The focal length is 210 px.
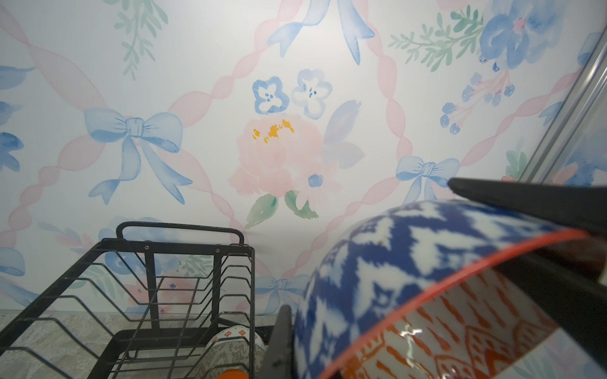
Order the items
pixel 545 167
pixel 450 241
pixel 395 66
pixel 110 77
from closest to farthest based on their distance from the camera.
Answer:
pixel 450 241, pixel 110 77, pixel 395 66, pixel 545 167

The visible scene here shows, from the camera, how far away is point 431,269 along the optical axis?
0.051m

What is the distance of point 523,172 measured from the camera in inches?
19.02

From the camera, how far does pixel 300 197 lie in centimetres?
44.1

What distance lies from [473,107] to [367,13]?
27.0cm

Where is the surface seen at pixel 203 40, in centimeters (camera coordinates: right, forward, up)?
(-14.6, 32.4, 22.1)

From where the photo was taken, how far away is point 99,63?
314 millimetres

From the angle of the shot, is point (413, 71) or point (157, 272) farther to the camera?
point (157, 272)

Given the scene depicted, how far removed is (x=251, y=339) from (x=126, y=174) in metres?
0.349

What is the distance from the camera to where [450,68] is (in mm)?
387

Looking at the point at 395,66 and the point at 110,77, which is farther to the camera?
the point at 395,66

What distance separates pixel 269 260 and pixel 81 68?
439 millimetres

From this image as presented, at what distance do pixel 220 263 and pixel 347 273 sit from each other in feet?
1.037

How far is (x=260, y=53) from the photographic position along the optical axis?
1.118 feet

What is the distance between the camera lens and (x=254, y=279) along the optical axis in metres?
0.277

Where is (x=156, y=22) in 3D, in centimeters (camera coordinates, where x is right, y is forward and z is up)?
(-20.6, 30.8, 23.4)

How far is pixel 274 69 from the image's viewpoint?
35.2cm

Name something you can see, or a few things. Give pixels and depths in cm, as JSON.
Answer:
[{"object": "pale green geometric bowl", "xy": [233, 347], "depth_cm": 32.9}]
